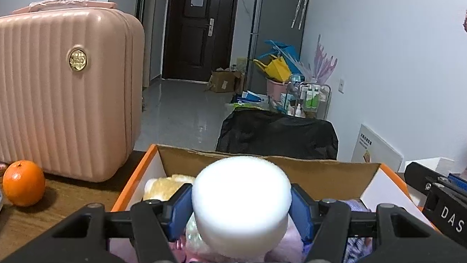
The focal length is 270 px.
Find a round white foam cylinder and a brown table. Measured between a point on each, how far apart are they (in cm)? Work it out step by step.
Round white foam cylinder: pixel (241, 199), depth ~ 12.7 cm
Brown table: pixel (29, 228), depth ~ 21.9 cm
Gap in the image plane ~ 26.1 cm
Depth gap = 21.9 - 12.7 = 9.2 cm
Straight-line distance = sqrt(gap in the image plane**2 + depth gap**2) = sqrt(26.1**2 + 9.2**2) = 27.7 cm
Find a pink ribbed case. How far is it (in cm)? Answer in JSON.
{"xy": [54, 95], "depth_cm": 26.8}
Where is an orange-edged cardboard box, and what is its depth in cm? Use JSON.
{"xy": [136, 174], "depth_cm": 25.1}
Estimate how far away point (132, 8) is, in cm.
274.3
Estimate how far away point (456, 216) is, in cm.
9.3
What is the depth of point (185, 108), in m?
3.195
